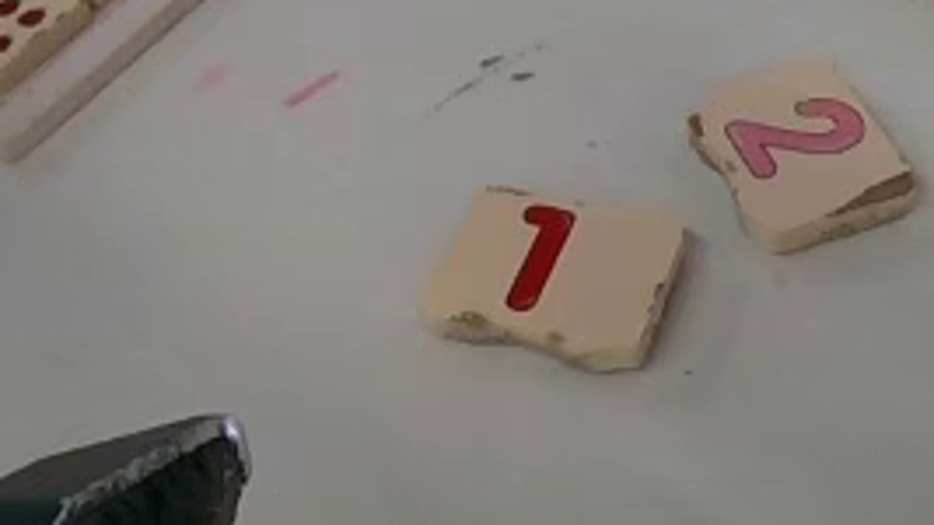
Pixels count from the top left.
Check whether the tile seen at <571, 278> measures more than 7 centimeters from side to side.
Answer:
no
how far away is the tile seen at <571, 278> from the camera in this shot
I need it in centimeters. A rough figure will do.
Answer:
The tile seen at <571, 278> sits about 21 centimeters away.
